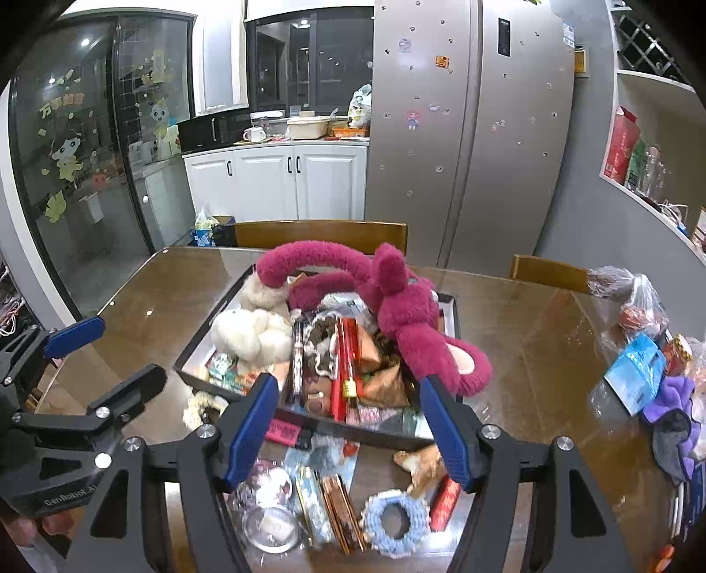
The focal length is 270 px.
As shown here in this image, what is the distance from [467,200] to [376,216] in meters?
0.435

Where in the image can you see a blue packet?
(636, 370)

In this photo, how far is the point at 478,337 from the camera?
0.358 m

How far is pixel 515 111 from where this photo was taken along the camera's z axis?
0.745m

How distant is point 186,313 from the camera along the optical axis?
0.383m

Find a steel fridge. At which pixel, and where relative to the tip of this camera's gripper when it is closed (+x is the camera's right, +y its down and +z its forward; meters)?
(468, 132), offset (0.498, -0.747, 0.748)

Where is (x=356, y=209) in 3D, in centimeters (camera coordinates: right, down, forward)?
(5.3, -60.4, 165.8)

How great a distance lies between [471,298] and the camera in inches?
16.65

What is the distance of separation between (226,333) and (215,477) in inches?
8.62

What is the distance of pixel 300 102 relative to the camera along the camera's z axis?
62.26 inches

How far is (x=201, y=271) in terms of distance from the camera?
468 millimetres

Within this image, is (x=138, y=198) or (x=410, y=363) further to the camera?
(x=138, y=198)

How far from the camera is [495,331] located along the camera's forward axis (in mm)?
368

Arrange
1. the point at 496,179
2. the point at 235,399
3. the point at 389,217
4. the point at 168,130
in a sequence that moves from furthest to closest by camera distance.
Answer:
the point at 168,130
the point at 389,217
the point at 496,179
the point at 235,399

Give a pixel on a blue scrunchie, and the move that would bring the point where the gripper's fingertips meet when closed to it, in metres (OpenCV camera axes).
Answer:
[393, 525], offset (0.041, 0.167, 0.056)

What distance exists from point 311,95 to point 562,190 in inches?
68.57

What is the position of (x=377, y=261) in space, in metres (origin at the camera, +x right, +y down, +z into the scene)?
(0.025, -0.037, 0.234)

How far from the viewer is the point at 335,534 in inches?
6.75

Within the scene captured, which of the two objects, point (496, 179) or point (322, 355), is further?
point (496, 179)

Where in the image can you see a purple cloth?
[671, 397]

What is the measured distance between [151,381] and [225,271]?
38.8 centimetres
